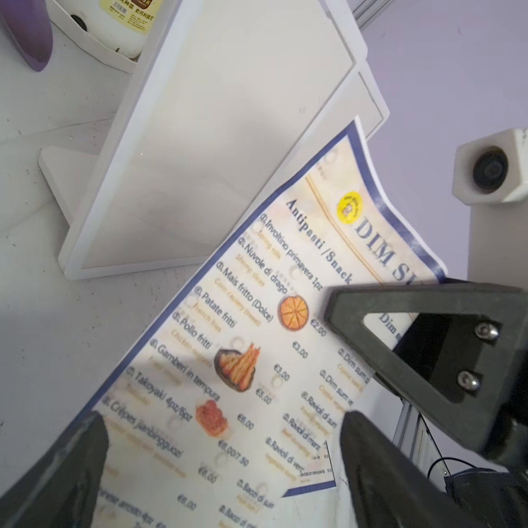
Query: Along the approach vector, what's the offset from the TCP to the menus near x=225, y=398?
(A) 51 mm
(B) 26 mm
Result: B
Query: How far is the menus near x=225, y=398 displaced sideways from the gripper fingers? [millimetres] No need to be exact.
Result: left 2 mm
